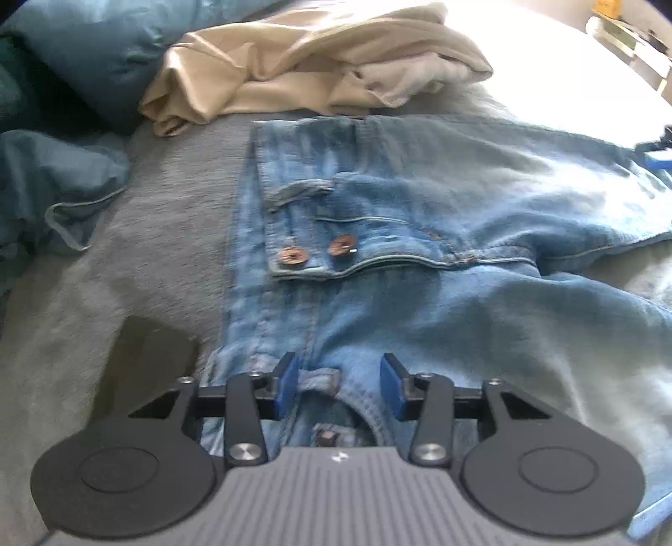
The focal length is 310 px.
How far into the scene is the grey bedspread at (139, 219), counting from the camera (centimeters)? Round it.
about 26 centimeters

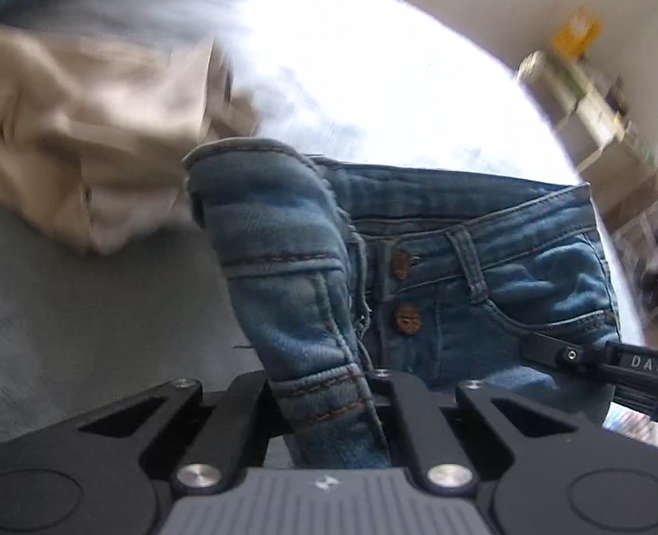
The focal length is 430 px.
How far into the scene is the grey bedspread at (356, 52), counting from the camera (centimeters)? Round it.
about 86 centimeters

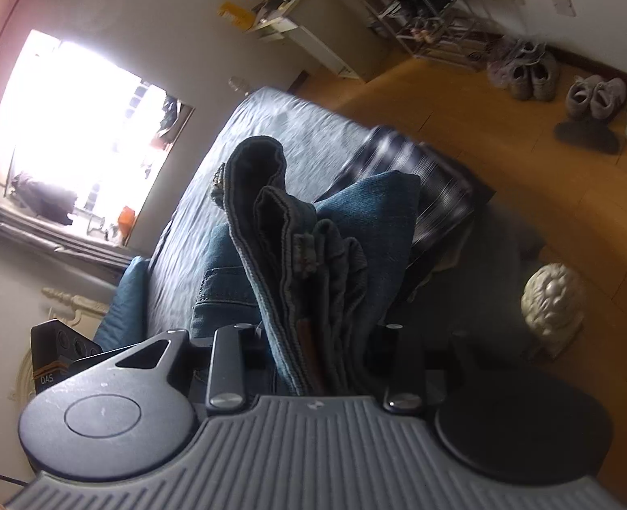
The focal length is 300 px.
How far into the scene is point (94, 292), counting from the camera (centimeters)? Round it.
about 207 centimeters

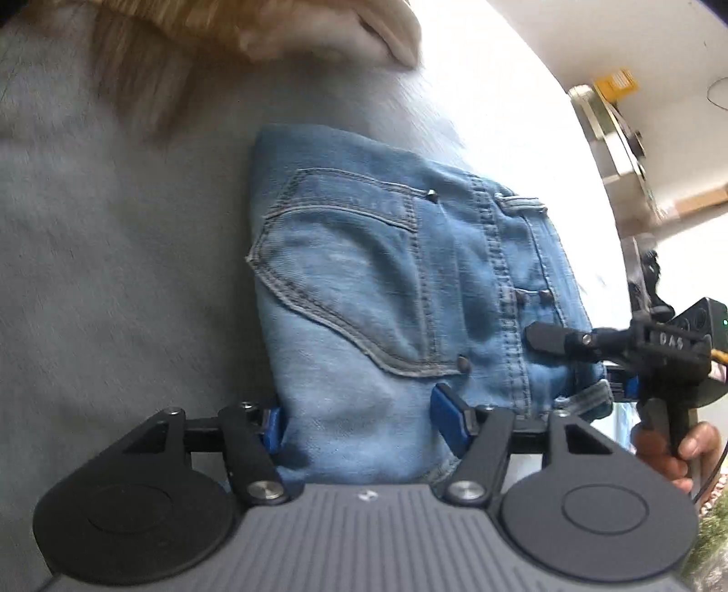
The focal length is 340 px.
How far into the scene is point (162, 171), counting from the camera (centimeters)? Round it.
about 16 centimeters

